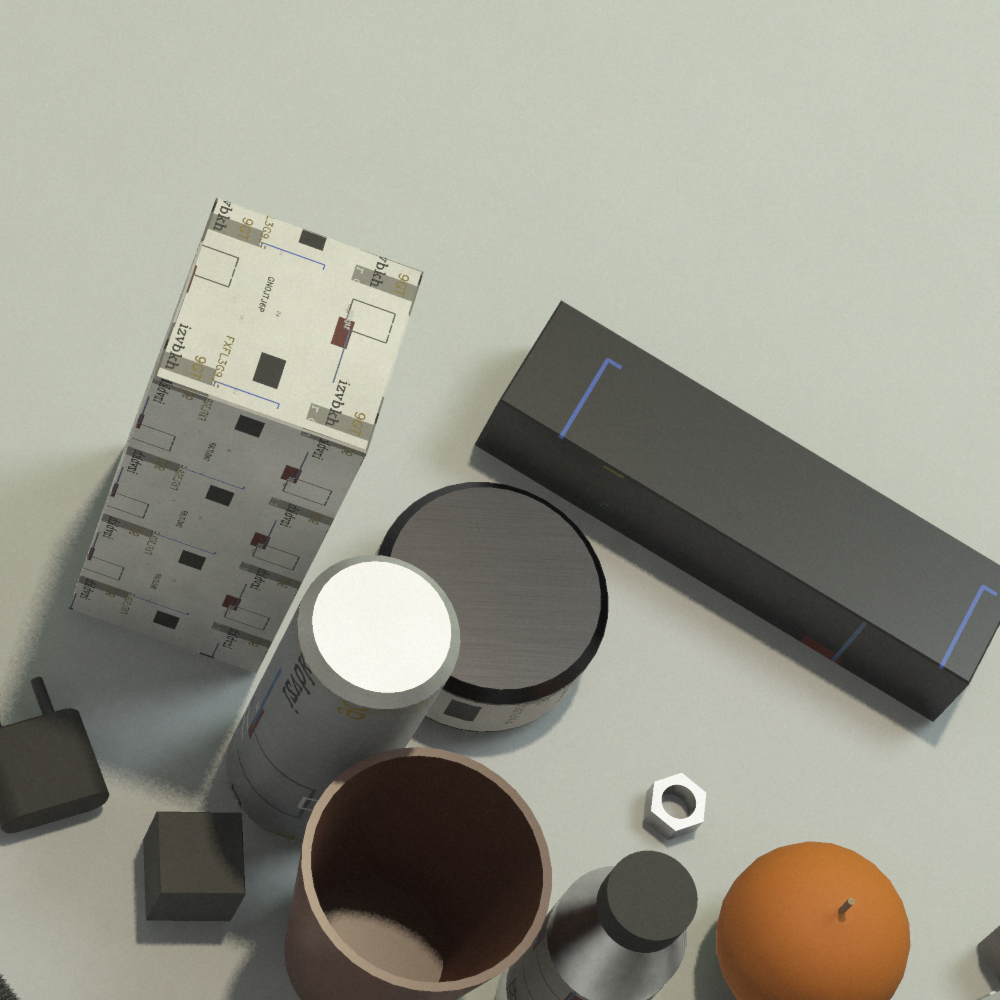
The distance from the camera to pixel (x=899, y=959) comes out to 1.29 m.
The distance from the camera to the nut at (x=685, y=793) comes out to 1.34 m.
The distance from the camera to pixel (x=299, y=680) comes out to 1.20 m.
